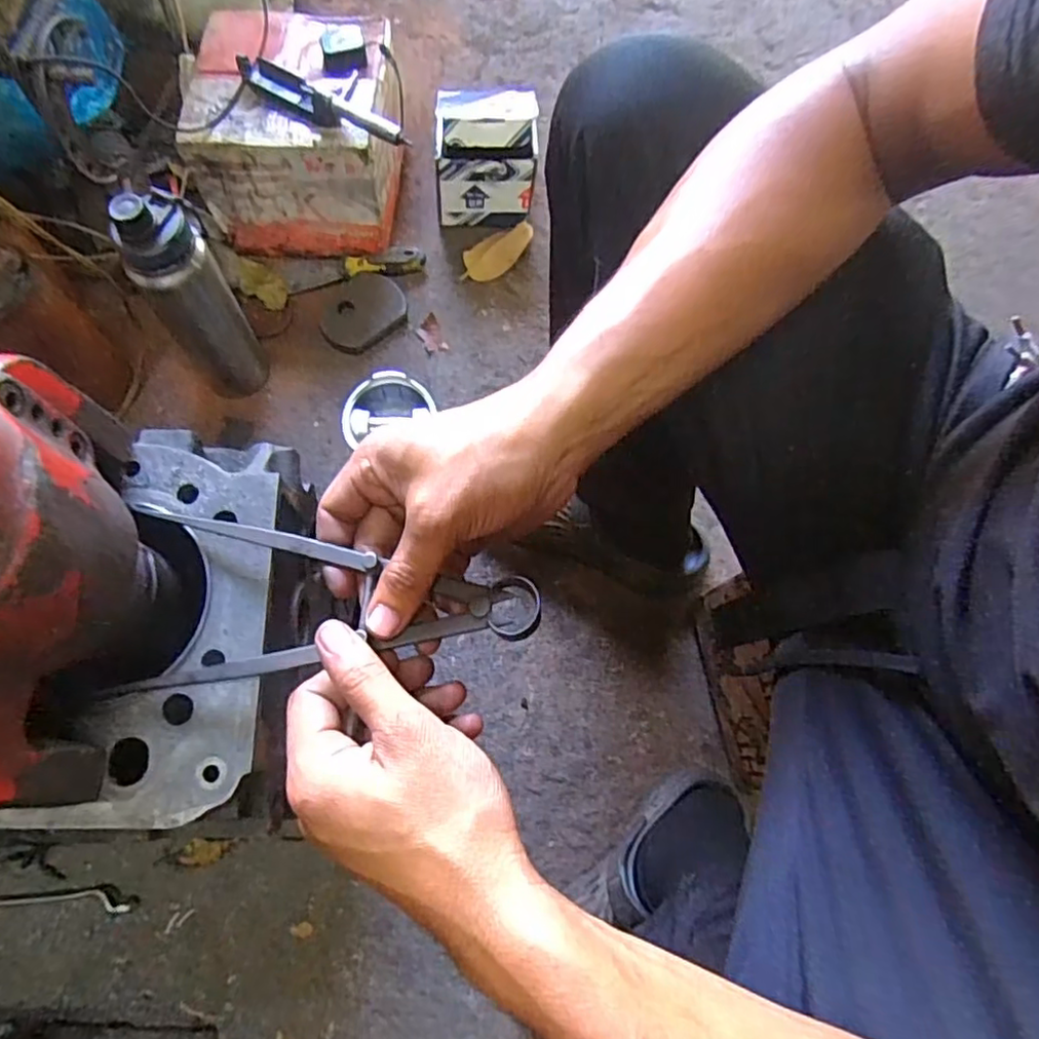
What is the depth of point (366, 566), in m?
0.30
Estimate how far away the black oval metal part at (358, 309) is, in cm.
83.7
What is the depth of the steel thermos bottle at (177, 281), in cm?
68.3
